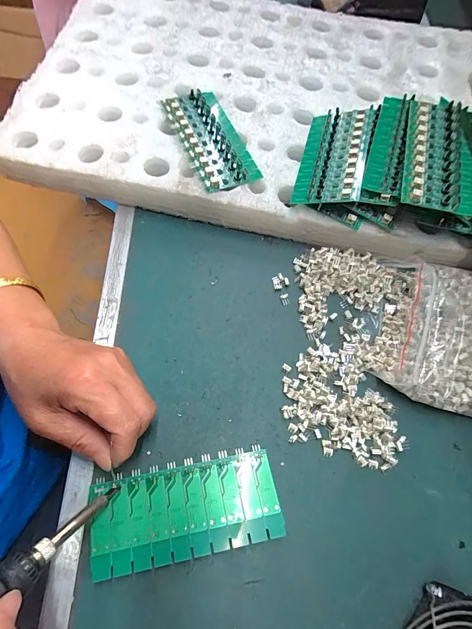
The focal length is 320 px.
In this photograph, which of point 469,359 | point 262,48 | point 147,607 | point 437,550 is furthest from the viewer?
point 262,48

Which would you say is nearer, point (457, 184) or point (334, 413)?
point (334, 413)

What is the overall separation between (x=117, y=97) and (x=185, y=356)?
12.34 inches

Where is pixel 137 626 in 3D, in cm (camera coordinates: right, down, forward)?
(-6.8, 21.7, 19.2)

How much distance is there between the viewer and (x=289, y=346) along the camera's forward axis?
11.91 inches

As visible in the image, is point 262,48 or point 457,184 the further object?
point 262,48

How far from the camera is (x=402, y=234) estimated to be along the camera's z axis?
13.32 inches

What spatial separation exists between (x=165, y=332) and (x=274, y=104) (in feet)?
0.99

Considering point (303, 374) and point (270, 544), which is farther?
point (303, 374)

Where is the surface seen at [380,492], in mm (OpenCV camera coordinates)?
(117, 147, 249)

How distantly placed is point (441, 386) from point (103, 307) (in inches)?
12.11

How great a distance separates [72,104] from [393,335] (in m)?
0.42

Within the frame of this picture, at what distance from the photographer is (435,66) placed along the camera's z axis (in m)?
0.47

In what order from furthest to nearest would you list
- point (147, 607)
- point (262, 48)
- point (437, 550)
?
point (262, 48)
point (437, 550)
point (147, 607)

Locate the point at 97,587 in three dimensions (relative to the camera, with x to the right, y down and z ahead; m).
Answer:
(-0.099, 0.196, 0.201)

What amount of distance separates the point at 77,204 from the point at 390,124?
1297 mm

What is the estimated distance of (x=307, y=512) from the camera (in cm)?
23.9

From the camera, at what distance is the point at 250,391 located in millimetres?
282

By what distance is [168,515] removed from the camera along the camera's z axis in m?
0.22

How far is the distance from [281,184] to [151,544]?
1.137 feet

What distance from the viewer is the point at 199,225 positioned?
36.6 cm

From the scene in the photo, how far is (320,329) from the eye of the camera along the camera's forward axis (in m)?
0.31

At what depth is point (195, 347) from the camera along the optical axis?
29.8cm
